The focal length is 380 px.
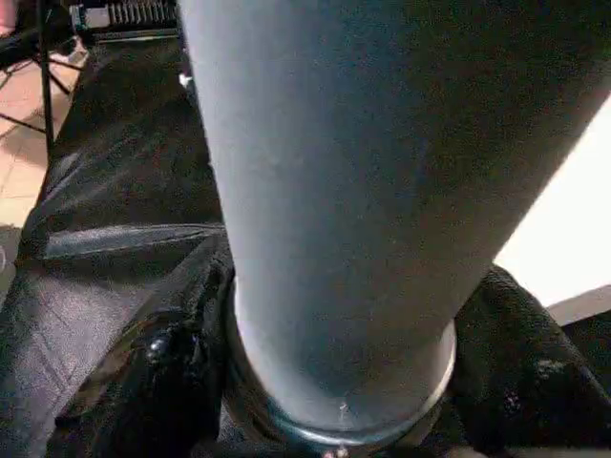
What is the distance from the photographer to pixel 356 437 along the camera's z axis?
0.083 m

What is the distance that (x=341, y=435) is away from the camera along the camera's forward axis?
0.271 feet

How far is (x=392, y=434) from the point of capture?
0.083m

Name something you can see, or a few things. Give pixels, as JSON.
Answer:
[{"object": "leg", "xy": [343, 192]}]

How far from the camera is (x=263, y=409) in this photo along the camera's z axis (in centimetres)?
8.5
